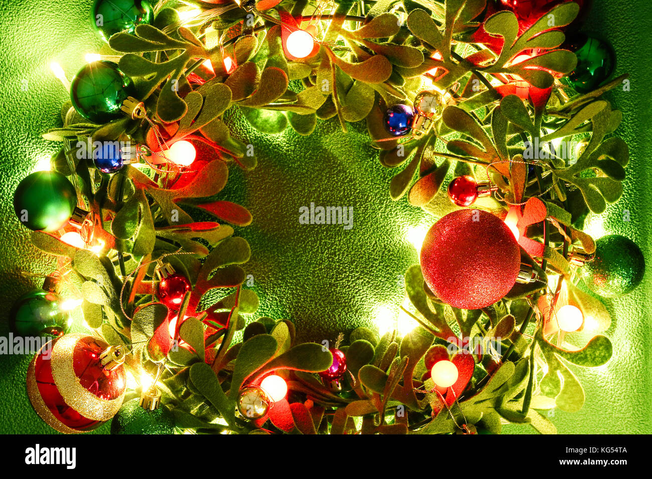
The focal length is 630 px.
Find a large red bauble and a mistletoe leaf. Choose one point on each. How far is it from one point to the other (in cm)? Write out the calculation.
Large red bauble: pixel (470, 259), depth ≈ 38.9 cm
Mistletoe leaf: pixel (251, 359), depth ≈ 40.2 cm
Gap in the image plane ≈ 15.0 cm
Depth gap = 40.2 - 38.9 = 1.3 cm
Total distance = √(gap in the image plane² + depth gap²) = √(15.0² + 1.3²) = 15.1 cm
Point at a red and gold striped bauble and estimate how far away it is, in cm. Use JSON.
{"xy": [75, 385], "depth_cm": 37.9}
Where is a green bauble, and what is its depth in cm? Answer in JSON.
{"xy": [100, 91], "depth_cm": 37.8}
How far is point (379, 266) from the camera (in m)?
0.480
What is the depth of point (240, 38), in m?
0.414
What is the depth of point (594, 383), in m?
0.506
